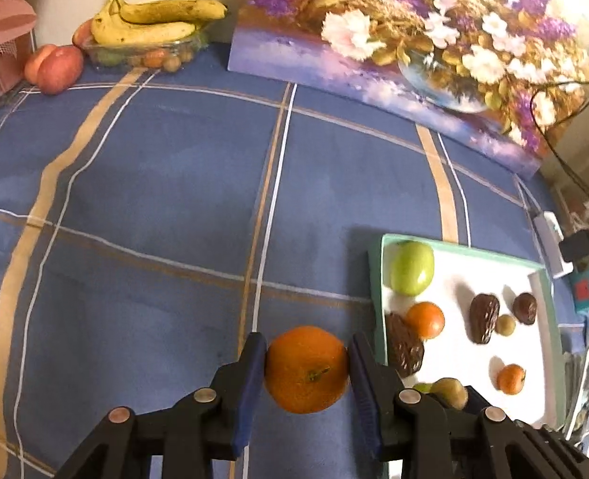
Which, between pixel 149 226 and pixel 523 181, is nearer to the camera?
pixel 149 226

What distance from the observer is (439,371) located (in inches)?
8.78

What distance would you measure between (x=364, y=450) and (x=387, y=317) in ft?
0.365

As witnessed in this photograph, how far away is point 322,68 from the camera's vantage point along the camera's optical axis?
0.350 metres

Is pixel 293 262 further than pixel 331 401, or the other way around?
pixel 293 262

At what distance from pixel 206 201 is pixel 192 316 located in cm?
10.2

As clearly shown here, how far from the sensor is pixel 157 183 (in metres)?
0.245

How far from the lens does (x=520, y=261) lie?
28.2cm

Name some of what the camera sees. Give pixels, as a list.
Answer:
- peach [57,70]

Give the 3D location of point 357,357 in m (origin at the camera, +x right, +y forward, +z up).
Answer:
(0.022, 0.095, -0.041)

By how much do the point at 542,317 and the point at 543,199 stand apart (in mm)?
313

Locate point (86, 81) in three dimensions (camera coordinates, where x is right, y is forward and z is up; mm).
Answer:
(-304, 297, 239)

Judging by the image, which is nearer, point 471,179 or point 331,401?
point 331,401

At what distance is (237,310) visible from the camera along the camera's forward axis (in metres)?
0.214

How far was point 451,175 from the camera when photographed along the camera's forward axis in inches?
13.90

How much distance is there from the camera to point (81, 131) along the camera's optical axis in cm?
25.3

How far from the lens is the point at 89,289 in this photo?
0.188m

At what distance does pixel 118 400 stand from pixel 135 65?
420mm
